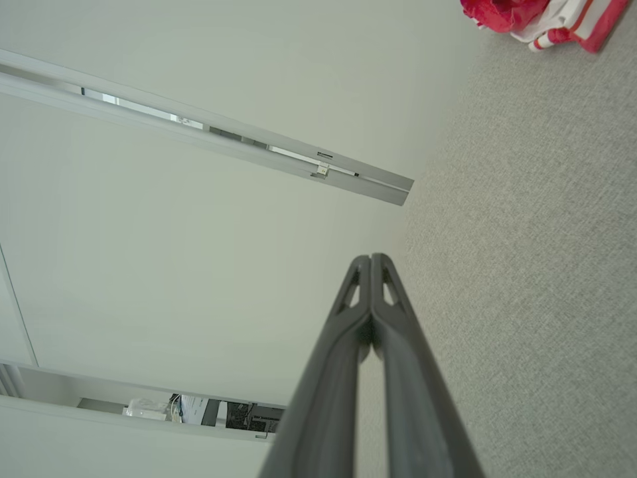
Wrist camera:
The z-distance from the camera to the point at (139, 133) is 77.1 centimeters.
In this photo, of the point at (154, 293) and the point at (391, 202), the one closer to the camera is the point at (391, 202).
Of the point at (38, 439) and the point at (129, 131), the camera is farther from the point at (38, 439).
The range from the camera to the point at (316, 293) is 100.6 centimeters.
The depth of the point at (133, 137) is 77.5 centimeters.
The distance of the point at (133, 137) from the point at (38, 439) is about 100.5 centimeters.
